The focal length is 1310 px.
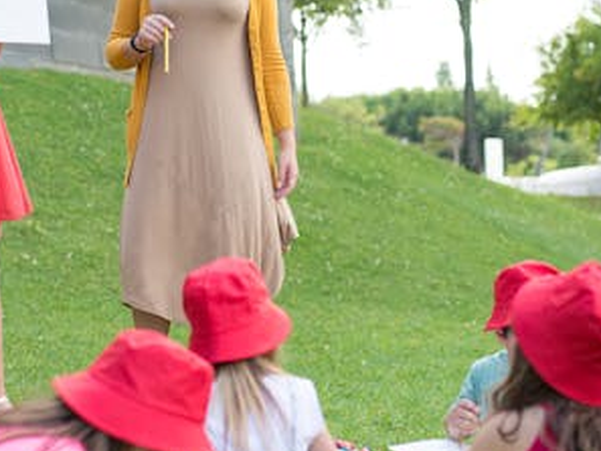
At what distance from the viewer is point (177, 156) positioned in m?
5.25

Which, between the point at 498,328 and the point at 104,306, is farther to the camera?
the point at 104,306

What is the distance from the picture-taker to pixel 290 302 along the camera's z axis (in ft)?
38.5

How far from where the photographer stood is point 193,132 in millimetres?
5243

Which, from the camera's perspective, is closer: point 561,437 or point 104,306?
point 561,437

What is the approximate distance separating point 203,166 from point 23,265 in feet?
21.0

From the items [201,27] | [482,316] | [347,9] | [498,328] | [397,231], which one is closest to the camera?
[498,328]

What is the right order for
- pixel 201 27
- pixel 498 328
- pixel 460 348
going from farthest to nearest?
pixel 460 348
pixel 201 27
pixel 498 328

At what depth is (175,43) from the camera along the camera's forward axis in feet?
17.2

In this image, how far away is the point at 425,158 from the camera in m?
20.6

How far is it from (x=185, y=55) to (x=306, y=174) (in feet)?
37.0

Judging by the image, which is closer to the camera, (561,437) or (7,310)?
(561,437)

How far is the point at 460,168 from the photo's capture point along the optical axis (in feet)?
70.1

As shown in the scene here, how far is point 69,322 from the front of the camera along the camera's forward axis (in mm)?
9710

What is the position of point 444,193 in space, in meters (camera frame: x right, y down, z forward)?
(1.95, -0.44, 17.79)

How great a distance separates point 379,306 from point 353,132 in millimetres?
8630

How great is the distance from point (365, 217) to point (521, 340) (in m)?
11.9

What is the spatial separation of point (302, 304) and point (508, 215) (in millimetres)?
7168

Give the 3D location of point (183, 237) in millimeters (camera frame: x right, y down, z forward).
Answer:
(-470, 49, 5246)

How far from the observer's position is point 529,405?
3263 mm

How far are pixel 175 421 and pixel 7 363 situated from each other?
17.6ft

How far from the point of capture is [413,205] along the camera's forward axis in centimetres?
1621

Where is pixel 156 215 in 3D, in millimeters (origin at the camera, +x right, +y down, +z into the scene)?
(-575, -40, 5248)
